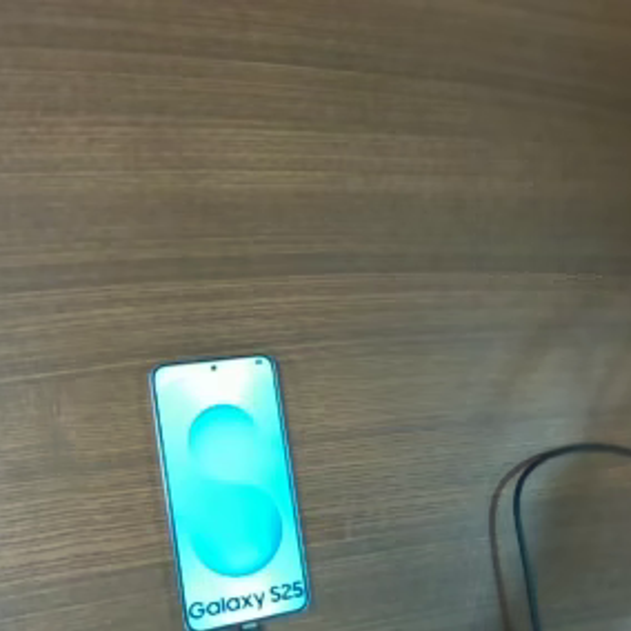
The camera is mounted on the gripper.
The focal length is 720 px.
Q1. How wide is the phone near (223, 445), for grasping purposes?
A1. 7.0 centimeters.

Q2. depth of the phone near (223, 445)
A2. 39.8 centimeters.

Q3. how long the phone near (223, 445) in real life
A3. 14.5 centimeters.

